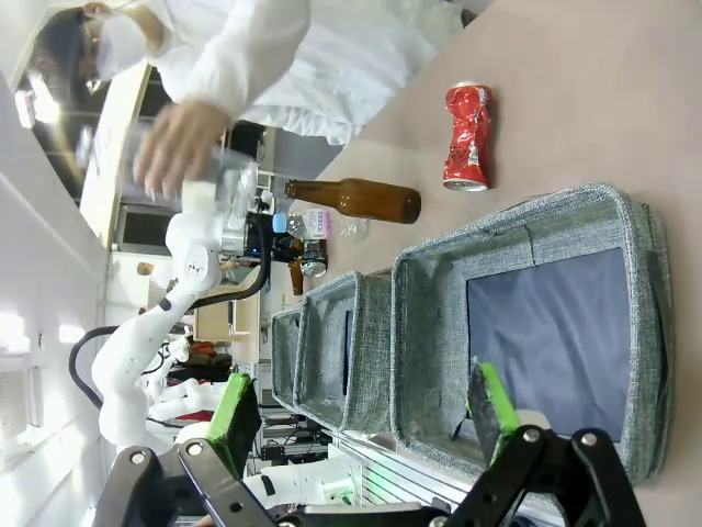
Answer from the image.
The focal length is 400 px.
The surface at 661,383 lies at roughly 0.21 metres from the camera.
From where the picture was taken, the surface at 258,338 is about 2.32 metres away.
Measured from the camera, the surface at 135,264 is 4.72 metres away.
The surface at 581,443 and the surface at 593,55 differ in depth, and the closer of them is the surface at 581,443.
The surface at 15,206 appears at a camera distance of 2.07 metres.
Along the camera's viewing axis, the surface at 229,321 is 2.46 metres out.
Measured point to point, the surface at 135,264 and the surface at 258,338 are 3.36 metres apart.
